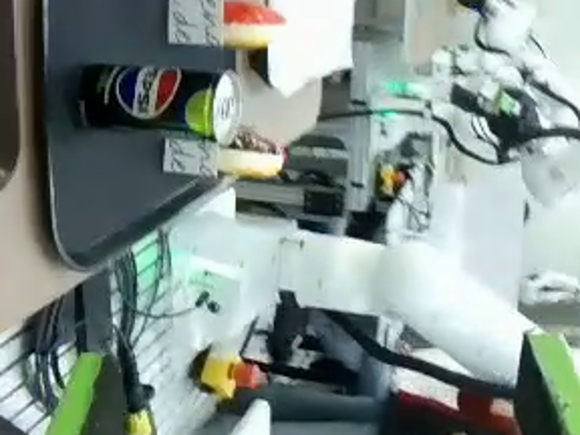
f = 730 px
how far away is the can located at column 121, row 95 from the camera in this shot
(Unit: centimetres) Depth: 50.5 centimetres.
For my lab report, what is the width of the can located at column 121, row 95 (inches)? Just about 1.7 inches.
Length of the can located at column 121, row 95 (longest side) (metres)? It's 0.119 metres long.
